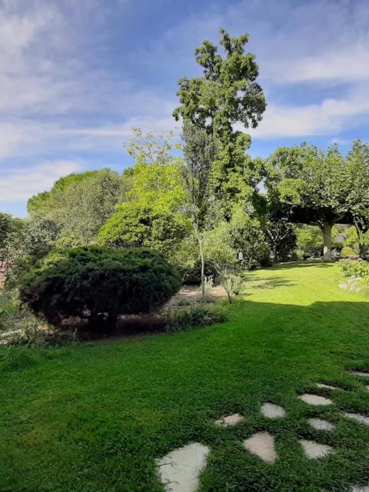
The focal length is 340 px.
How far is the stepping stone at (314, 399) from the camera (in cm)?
312.5
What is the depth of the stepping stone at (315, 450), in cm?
231.8
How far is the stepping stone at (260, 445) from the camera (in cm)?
238.3
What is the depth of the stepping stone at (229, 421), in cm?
275.6
